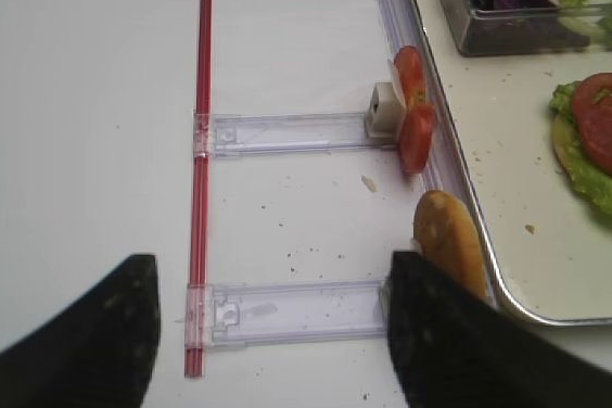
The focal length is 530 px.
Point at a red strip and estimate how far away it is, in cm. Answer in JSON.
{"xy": [201, 165], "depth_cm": 39.4}
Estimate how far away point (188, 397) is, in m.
0.306
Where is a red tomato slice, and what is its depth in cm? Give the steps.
Pixel: (420, 118)
Edges: (409, 172), (422, 104)
Size in pixels = √((422 - 409)² + (172 - 104)²) = 69 px
Actual size ≈ 4.7 cm
Distance from the camera = focal length × actual size / size in pixels = 530 × 4.7 / 69 = 36.1 cm
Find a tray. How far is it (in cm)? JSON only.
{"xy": [548, 249], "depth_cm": 35.3}
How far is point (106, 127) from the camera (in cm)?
41.4
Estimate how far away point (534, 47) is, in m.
0.447
